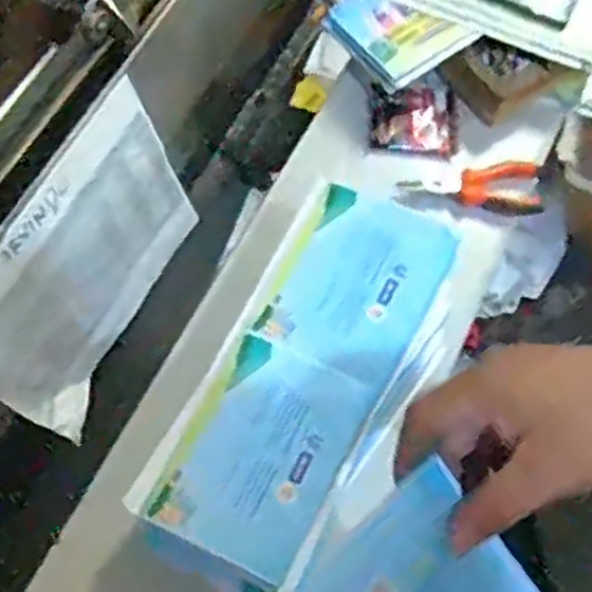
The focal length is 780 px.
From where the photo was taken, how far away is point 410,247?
619 mm

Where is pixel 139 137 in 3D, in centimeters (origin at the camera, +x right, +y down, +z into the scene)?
(-15.1, -15.0, 75.9)

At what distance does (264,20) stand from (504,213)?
0.431m

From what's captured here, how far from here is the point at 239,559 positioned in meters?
0.503

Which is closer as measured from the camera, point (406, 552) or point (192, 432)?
point (406, 552)

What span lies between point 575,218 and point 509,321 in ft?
0.754

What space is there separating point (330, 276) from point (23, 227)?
10.35 inches

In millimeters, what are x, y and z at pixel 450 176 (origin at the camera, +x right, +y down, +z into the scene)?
(166, -127, 856)

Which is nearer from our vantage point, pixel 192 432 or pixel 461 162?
pixel 192 432

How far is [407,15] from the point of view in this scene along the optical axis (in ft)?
2.903

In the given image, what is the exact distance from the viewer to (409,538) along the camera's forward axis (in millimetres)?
354

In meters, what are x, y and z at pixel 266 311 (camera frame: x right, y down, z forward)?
(-0.022, 0.013, 0.588)

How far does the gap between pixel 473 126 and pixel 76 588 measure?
2.059 feet

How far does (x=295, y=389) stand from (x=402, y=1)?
527mm

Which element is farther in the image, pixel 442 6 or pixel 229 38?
pixel 229 38

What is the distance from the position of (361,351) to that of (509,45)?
1.574 feet

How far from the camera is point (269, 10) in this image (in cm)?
105.8

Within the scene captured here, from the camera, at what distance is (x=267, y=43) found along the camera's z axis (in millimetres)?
1049

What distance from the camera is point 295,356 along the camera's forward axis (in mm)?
564

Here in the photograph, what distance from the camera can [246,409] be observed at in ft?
1.783

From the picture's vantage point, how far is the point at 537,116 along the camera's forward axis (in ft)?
2.995

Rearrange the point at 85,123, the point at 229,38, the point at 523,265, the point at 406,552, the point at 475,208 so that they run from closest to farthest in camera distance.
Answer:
1. the point at 406,552
2. the point at 85,123
3. the point at 475,208
4. the point at 229,38
5. the point at 523,265

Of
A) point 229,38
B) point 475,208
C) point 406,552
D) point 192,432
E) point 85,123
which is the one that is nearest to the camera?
point 406,552
